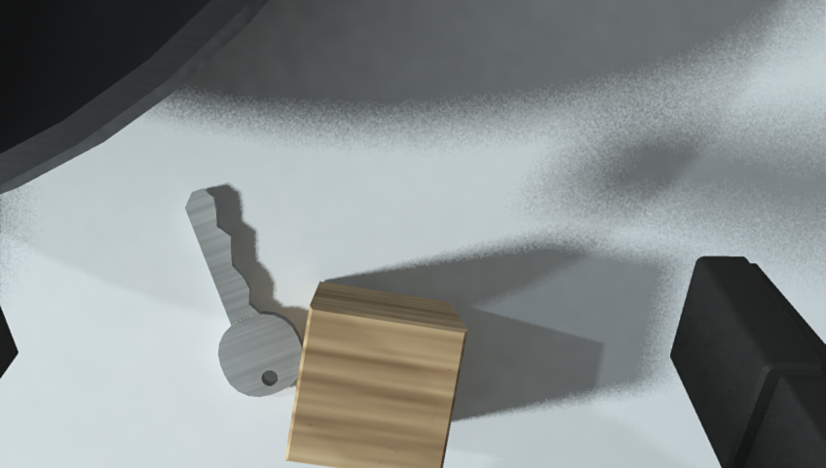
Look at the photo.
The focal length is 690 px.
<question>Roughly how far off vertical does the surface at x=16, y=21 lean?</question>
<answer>~56°</answer>
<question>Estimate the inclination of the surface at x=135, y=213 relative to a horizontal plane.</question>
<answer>~0°</answer>
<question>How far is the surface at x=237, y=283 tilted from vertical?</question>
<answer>~90°</answer>
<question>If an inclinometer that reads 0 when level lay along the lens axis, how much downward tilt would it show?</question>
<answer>~84°</answer>
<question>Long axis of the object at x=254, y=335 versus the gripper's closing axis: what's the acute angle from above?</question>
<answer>~70°</answer>
